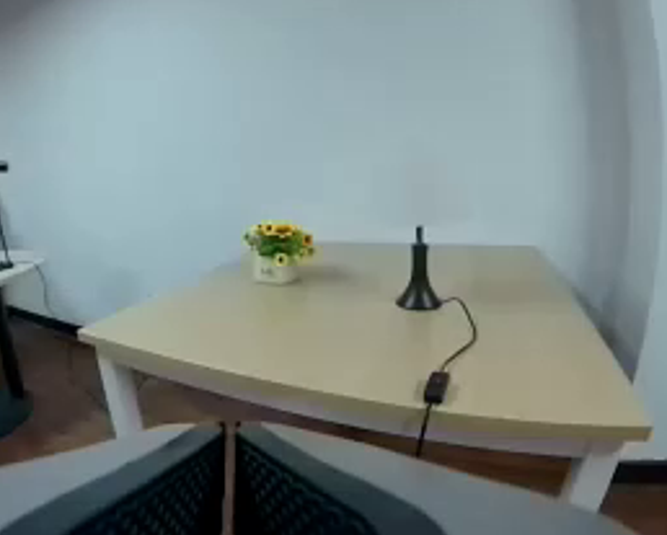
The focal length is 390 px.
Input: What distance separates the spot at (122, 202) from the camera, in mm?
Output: 1733
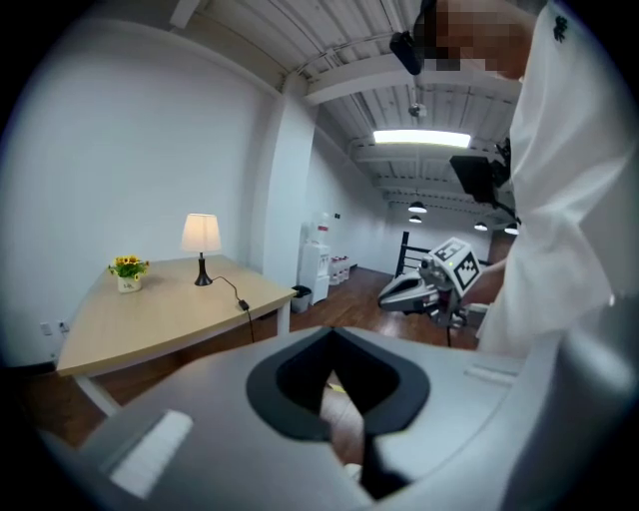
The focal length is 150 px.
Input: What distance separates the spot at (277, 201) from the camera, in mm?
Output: 1415
